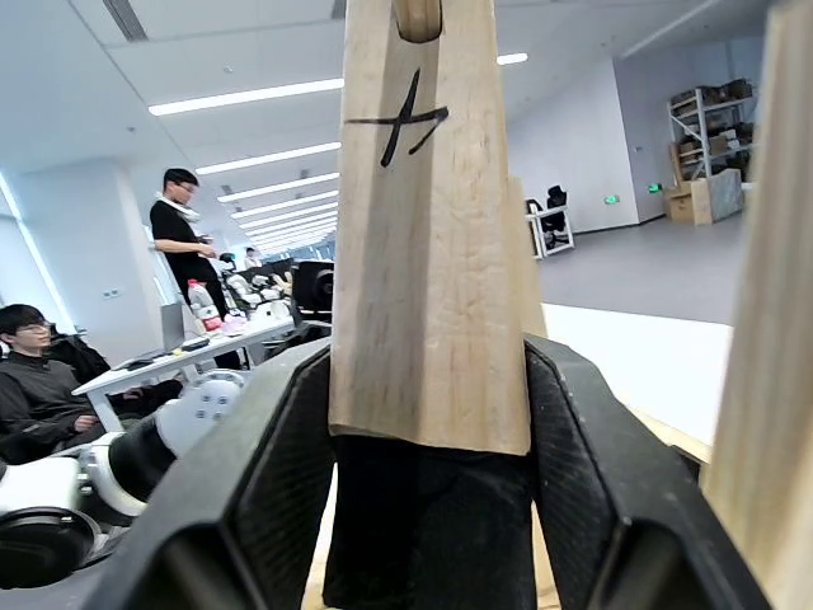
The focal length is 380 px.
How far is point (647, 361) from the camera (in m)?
0.468
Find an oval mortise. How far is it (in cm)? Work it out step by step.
Position in the image: (419, 18)
Opposite edges: (396, 21), (441, 21)
Size in the image = 441 - 396 = 45 px
True size: about 1.1 cm
Depth = focal length * true size / size in the image = 380 * 1.1 / 45 = 9.3 cm
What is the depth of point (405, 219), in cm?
8.8
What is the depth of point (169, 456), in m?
0.298
